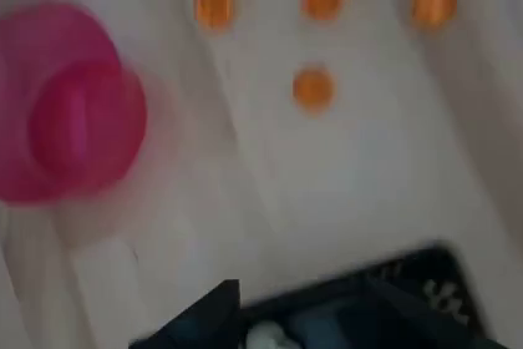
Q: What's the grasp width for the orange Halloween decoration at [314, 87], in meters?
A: Best guess: 0.02 m.
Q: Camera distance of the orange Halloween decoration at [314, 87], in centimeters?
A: Around 23 cm.
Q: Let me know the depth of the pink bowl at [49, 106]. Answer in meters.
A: About 0.27 m.
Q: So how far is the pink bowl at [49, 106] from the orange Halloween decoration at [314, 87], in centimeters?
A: ~18 cm
